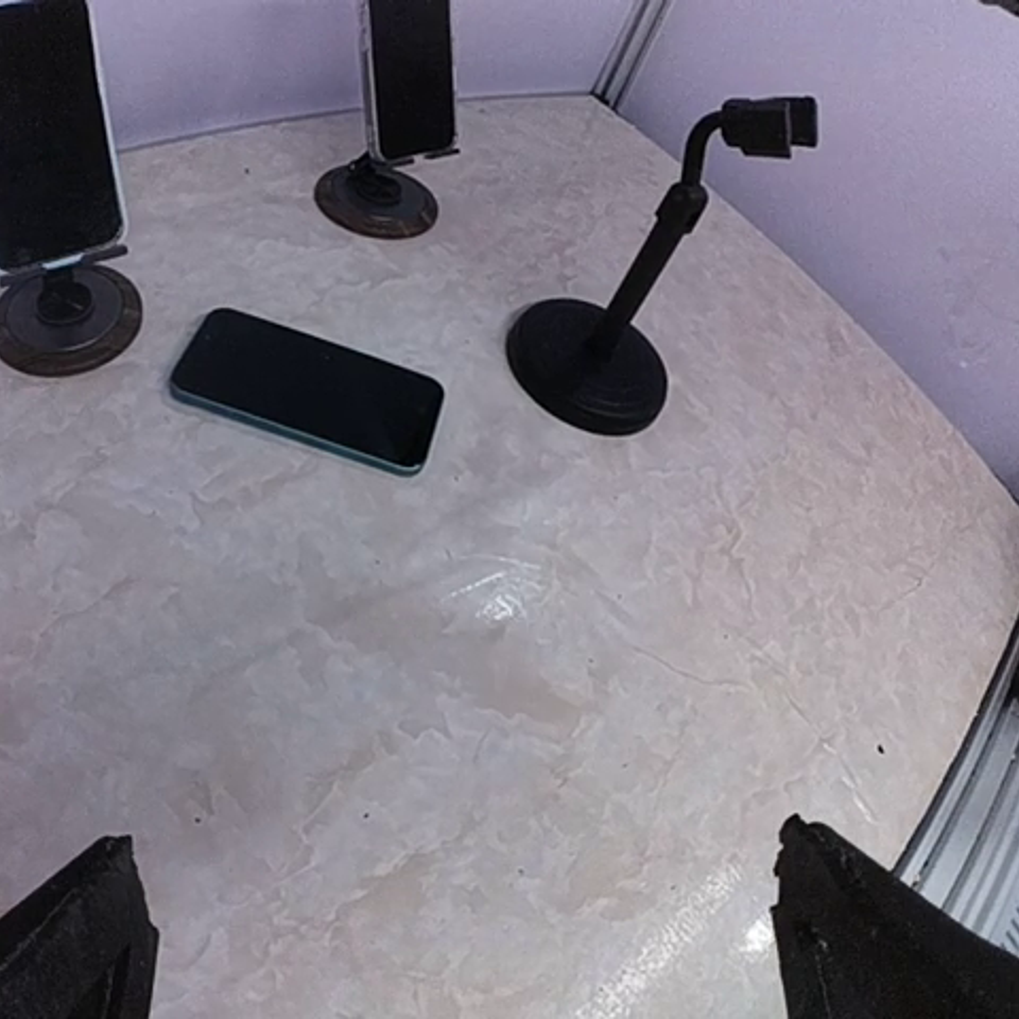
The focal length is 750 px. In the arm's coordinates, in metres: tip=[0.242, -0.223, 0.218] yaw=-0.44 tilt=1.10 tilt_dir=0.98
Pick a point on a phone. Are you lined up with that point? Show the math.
Phone: at (249, 370)
Spot straight below the gripper: (308, 942)
Offset right in the picture ≈ -0.058 m
Offset up in the picture ≈ 0.282 m
Picture right, in the arm's axes = (cos(yaw), sin(yaw)) = (cos(-0.44), sin(-0.44)) = (0.905, -0.426)
Picture up, in the arm's axes = (-sin(yaw), cos(yaw)) = (0.426, 0.905)
Move = offset right * picture right + offset up * picture up = -0.058 * (0.905, -0.426) + 0.282 * (0.426, 0.905) = (0.068, 0.280) m
Target = tip + move = (0.242, -0.223) + (0.068, 0.280) = (0.310, 0.057) m
Distance to move = sqrt(0.068^2 + 0.280^2) = 0.288 m
Lined up (within 0.02 m)? 0.288 >= 0.02, so no
